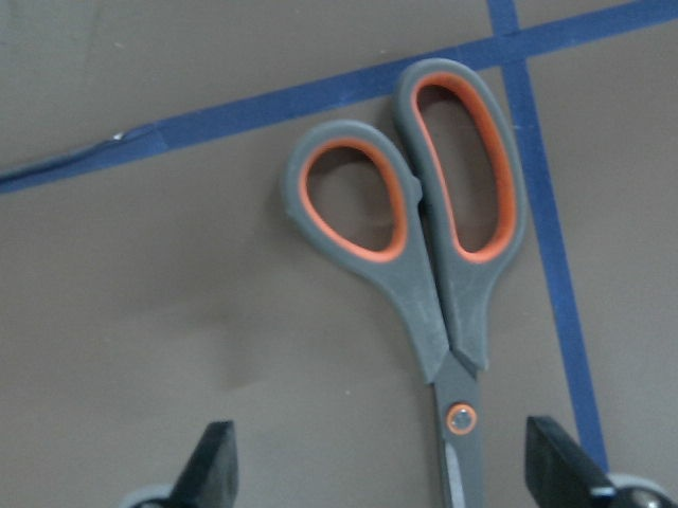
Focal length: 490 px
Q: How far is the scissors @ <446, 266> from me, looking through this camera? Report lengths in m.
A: around 0.160 m
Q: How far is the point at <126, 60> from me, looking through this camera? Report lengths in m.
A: around 0.149 m
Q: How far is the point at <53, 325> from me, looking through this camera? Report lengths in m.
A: around 0.152 m
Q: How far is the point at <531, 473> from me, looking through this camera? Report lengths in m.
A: around 0.144 m
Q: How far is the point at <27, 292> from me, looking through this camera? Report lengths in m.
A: around 0.150 m
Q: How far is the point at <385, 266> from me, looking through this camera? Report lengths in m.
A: around 0.156 m
